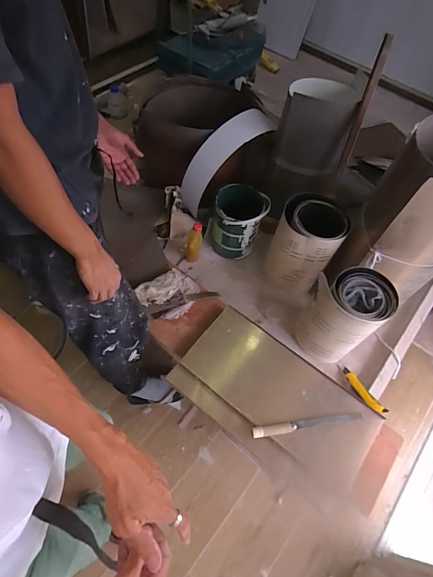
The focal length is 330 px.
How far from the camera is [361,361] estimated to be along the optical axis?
1.117 m

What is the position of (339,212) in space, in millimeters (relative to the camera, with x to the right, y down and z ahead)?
(381, -234, 1049)

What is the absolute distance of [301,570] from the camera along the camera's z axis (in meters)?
1.098

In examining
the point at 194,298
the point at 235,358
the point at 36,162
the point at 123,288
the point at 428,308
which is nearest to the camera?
the point at 36,162

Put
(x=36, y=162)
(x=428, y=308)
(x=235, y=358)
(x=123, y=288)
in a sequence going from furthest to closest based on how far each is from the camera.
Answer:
(x=428, y=308) → (x=235, y=358) → (x=123, y=288) → (x=36, y=162)

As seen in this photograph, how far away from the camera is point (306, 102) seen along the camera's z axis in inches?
44.64

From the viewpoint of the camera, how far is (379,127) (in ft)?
6.673

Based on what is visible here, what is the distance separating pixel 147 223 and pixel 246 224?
0.406m

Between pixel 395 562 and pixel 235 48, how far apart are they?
222.7 centimetres

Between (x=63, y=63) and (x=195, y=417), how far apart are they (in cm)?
116.0

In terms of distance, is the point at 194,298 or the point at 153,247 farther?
the point at 153,247

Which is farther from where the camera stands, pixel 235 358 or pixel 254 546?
pixel 254 546

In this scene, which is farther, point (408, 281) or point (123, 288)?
point (408, 281)

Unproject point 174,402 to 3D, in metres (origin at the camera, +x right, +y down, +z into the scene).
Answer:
(-0.169, 0.455, 1.304)

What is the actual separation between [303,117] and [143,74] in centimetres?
115.4

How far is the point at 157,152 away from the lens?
1251 millimetres

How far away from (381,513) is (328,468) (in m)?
0.513

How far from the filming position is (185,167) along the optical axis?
48.85 inches

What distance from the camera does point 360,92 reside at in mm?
1068

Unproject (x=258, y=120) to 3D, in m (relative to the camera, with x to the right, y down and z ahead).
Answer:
(0.145, -0.578, 1.173)

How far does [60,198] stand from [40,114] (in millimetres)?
131

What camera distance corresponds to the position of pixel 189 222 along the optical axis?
1238 millimetres

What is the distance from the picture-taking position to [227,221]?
112.3 centimetres
